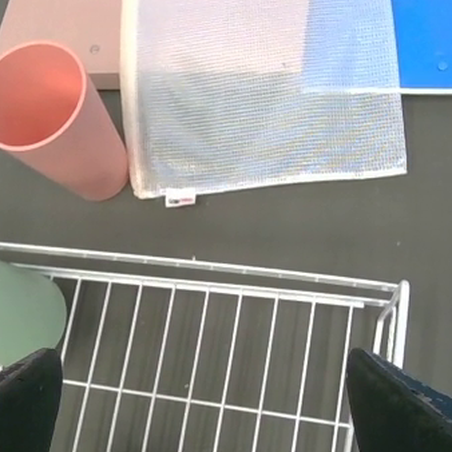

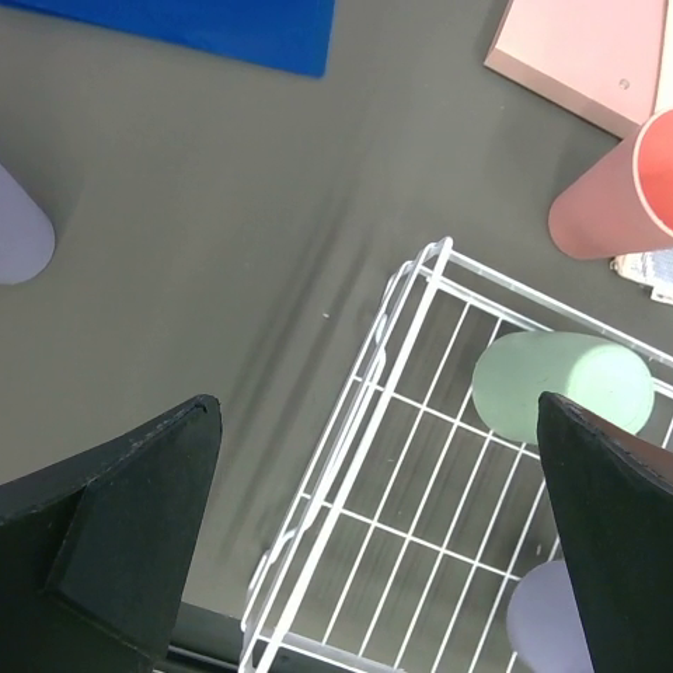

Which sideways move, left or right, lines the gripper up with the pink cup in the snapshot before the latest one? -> left
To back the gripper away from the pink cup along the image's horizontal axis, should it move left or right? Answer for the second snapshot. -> left
